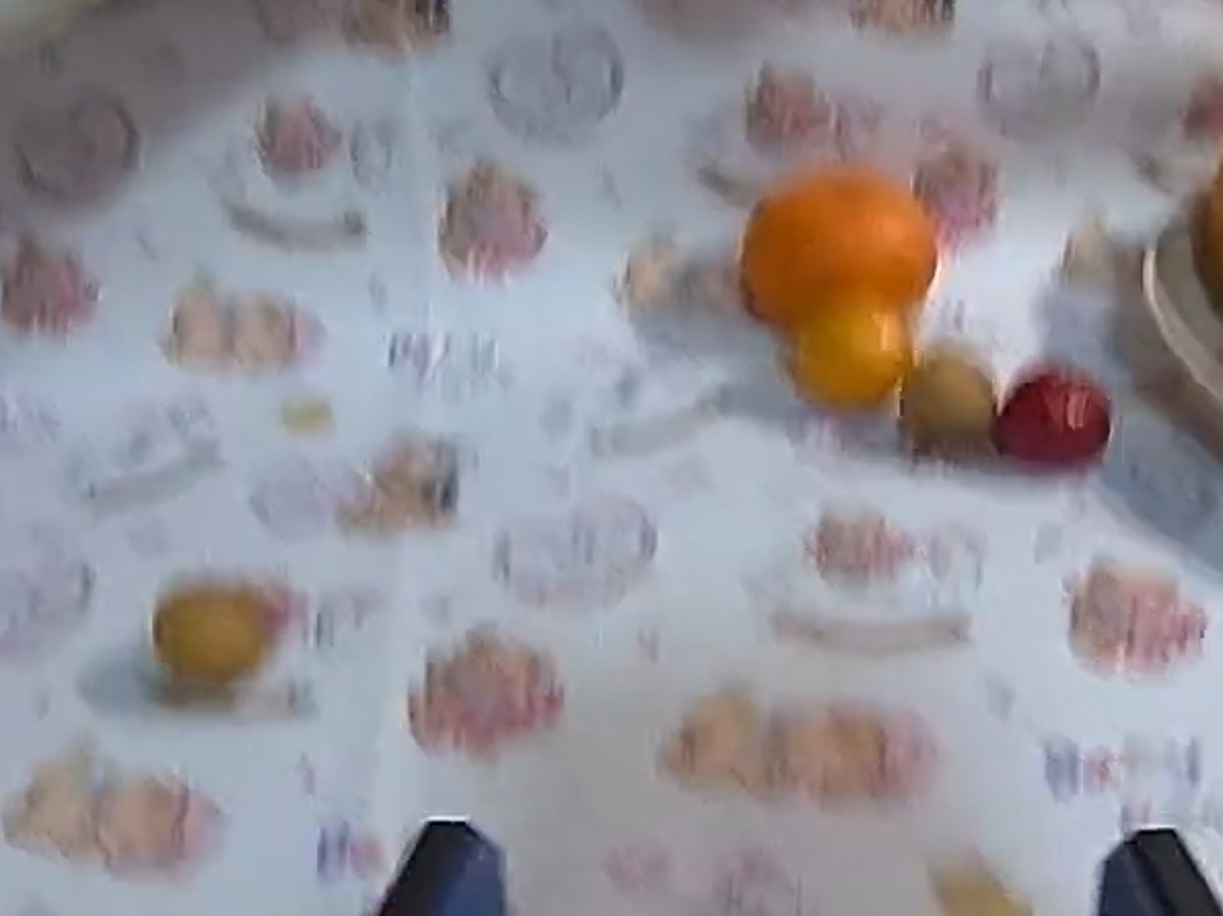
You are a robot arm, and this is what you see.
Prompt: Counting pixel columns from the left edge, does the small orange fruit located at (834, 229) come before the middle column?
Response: No.

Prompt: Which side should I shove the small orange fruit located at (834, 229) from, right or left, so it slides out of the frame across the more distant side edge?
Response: Right.

